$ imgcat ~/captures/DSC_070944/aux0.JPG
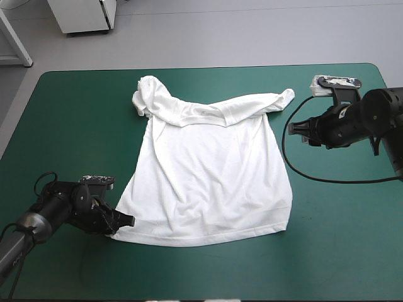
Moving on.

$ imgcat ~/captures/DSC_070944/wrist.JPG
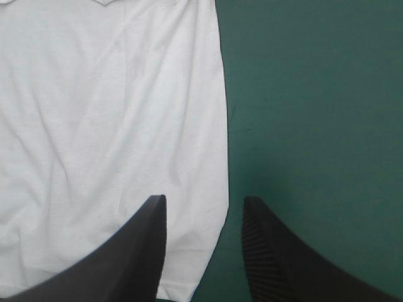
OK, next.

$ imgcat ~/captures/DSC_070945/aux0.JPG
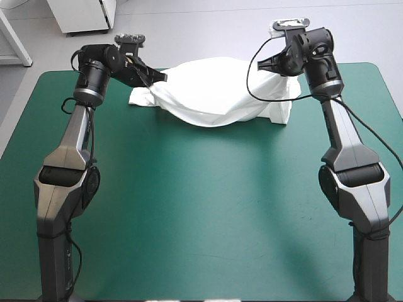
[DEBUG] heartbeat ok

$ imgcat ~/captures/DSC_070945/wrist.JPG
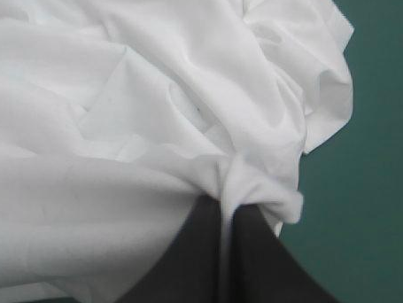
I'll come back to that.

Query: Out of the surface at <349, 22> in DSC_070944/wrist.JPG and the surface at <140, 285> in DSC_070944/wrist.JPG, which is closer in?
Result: surface at <140, 285> in DSC_070944/wrist.JPG
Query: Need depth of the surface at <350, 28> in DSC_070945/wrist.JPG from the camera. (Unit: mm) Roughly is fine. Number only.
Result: 343
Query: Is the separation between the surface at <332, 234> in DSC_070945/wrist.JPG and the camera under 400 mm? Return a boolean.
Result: true
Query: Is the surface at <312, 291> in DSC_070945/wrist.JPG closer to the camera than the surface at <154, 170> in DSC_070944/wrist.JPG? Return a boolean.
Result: true
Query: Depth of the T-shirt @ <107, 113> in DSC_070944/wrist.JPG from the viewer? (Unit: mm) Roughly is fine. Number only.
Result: 362
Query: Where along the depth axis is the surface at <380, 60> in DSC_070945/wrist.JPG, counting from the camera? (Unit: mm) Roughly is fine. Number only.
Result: 340
